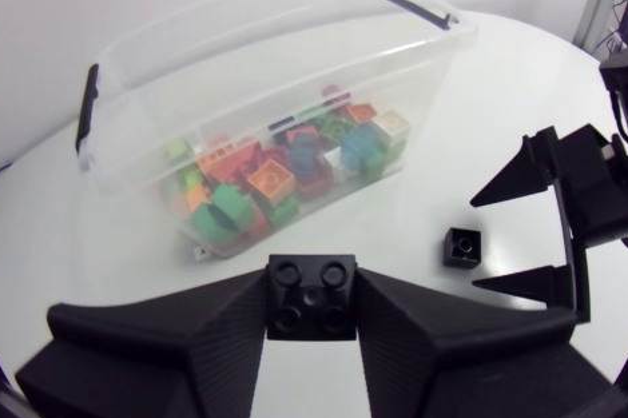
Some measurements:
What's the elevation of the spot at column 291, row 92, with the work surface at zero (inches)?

6.8 in

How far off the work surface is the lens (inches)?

10.4 in

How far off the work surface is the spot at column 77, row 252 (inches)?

0.0 in

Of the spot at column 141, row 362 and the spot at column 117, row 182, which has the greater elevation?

the spot at column 141, row 362

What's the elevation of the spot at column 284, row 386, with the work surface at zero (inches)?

0.0 in

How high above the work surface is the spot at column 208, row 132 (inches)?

6.7 in

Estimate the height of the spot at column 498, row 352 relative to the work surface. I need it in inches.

8.5 in

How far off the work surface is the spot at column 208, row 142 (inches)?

6.5 in

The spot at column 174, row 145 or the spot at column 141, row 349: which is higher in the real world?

the spot at column 141, row 349

